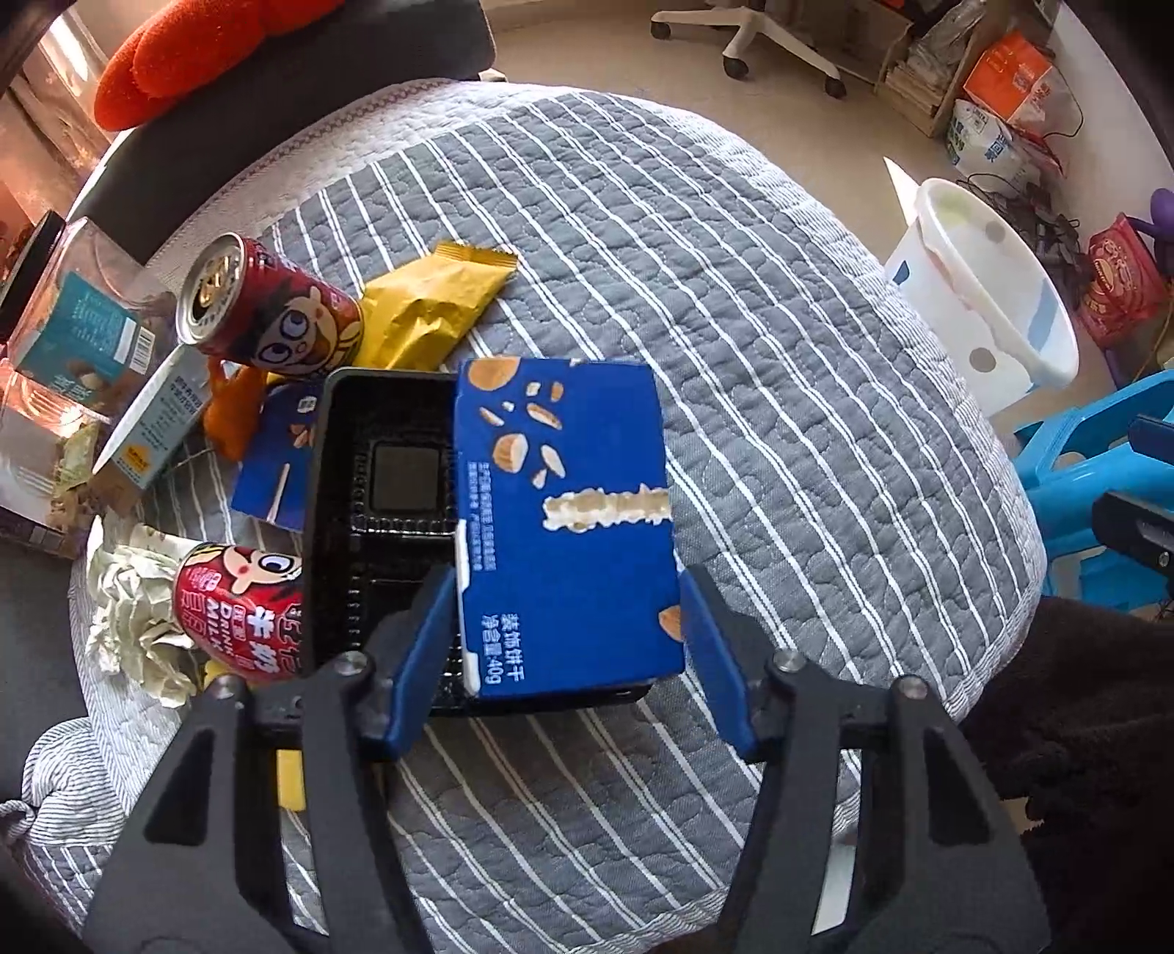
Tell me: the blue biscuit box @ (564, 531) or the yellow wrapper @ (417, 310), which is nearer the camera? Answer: The blue biscuit box.
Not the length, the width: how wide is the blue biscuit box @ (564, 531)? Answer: Roughly 0.056 m.
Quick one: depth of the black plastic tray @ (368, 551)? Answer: Roughly 0.144 m.
